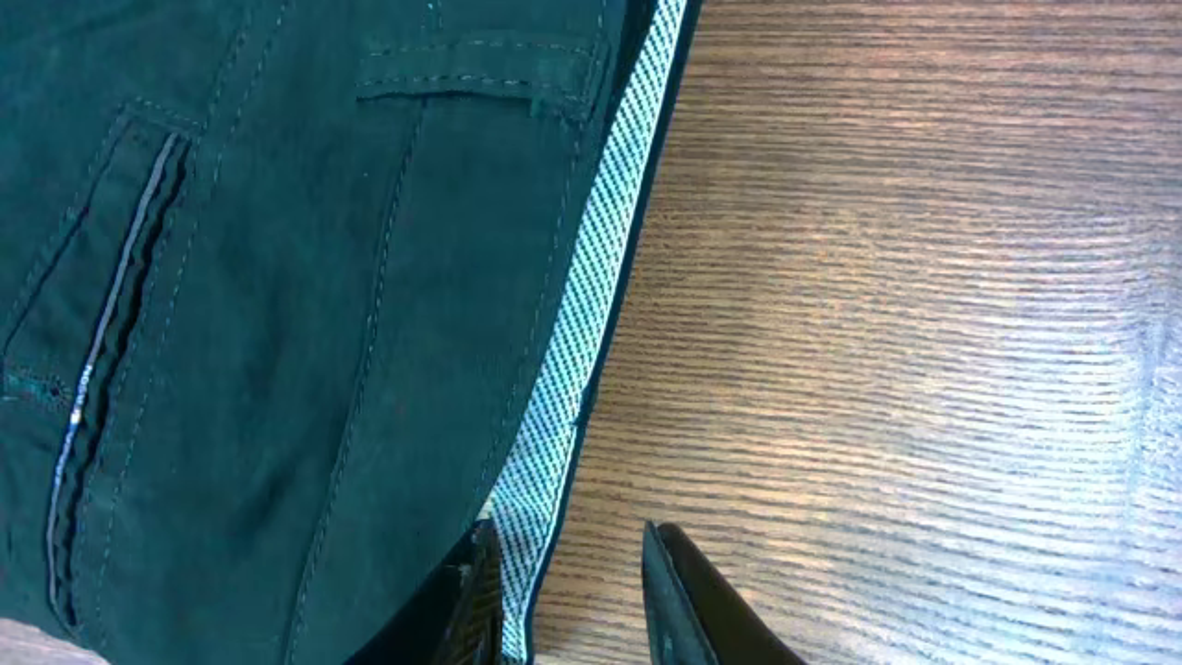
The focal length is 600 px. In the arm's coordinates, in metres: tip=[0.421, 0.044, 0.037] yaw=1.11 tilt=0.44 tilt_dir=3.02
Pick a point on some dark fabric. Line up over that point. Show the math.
Dark fabric: pixel (325, 335)
Spot straight below the gripper: (616, 473)
Offset right in the picture: about -0.049 m
Offset up in the picture: about 0.034 m
Picture right, in the arm's axes = (cos(yaw), sin(yaw)) = (cos(1.11), sin(1.11)) = (0.445, 0.896)
Picture up, in the arm's axes = (-sin(yaw), cos(yaw)) = (-0.896, 0.445)
Move = offset right * picture right + offset up * picture up = -0.049 * (0.445, 0.896) + 0.034 * (-0.896, 0.445) = (-0.052, -0.029) m
Goal = tip + move = (0.421, 0.044) + (-0.052, -0.029) = (0.369, 0.015) m
Distance to move = sqrt((-0.052)^2 + (-0.029)^2) = 0.060 m
Lined up to begin with (within 0.02 m)? 0.060 >= 0.02, so no
